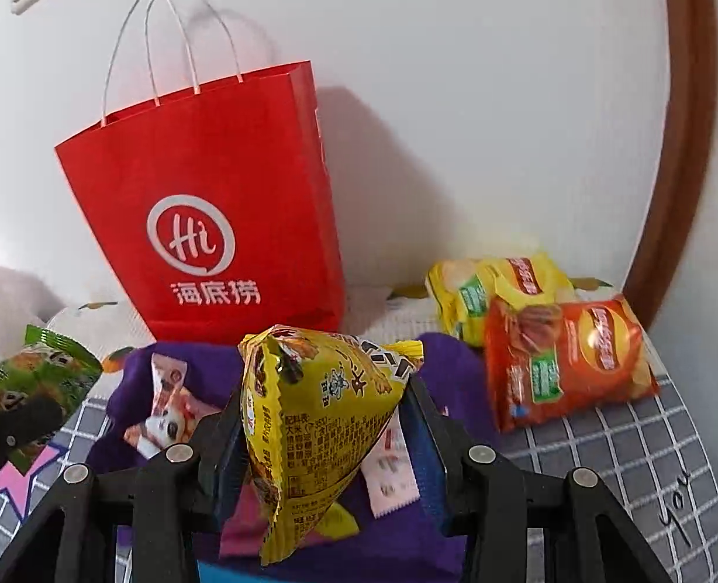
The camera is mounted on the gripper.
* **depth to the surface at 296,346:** 0.076 m.
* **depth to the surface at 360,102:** 0.331 m.
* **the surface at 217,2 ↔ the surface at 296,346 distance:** 0.366 m.
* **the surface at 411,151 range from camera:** 0.366 m.
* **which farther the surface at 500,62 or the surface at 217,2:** The surface at 500,62.
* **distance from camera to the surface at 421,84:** 0.319 m.
